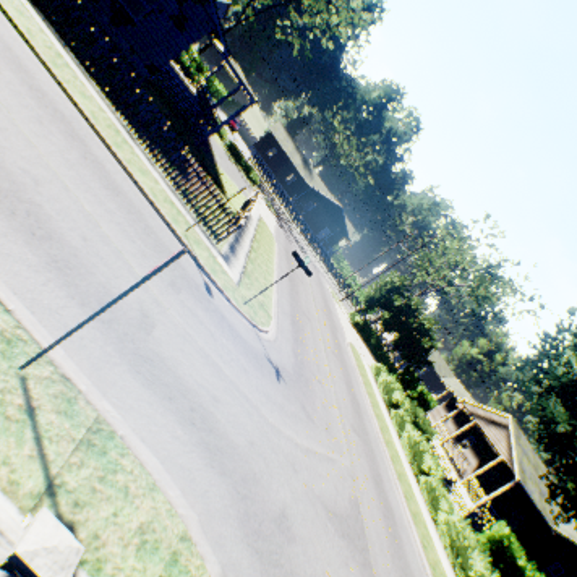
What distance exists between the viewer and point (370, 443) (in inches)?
874

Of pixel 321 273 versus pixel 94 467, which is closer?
pixel 94 467

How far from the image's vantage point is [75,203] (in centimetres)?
1023

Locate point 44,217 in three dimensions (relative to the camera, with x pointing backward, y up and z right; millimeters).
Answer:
(-8765, 1193, -4094)

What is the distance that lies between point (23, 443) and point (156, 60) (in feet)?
71.0

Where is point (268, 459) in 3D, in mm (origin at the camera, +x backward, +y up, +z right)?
(-10970, -3573, -421)

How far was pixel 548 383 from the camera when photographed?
85.8 feet

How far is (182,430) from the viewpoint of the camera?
8503 millimetres

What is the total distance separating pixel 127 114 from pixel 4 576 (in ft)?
60.1

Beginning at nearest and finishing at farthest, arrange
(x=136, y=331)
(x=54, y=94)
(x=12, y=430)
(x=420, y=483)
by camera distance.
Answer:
(x=12, y=430)
(x=136, y=331)
(x=54, y=94)
(x=420, y=483)

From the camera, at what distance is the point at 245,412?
11452 mm

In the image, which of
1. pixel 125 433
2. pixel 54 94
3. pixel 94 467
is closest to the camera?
pixel 94 467

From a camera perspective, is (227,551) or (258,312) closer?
(227,551)

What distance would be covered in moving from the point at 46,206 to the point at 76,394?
4058mm

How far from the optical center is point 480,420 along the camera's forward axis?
4028 cm

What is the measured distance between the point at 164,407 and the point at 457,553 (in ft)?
58.9

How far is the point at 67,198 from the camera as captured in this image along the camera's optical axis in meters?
10.0

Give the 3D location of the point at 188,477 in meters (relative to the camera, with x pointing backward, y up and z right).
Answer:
(-7.81, -2.80, -1.48)

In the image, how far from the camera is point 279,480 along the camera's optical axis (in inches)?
426

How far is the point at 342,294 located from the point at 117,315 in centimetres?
5842

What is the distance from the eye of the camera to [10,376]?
5699 millimetres

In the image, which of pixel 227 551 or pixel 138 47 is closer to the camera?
pixel 227 551

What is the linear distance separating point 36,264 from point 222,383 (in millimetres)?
4907
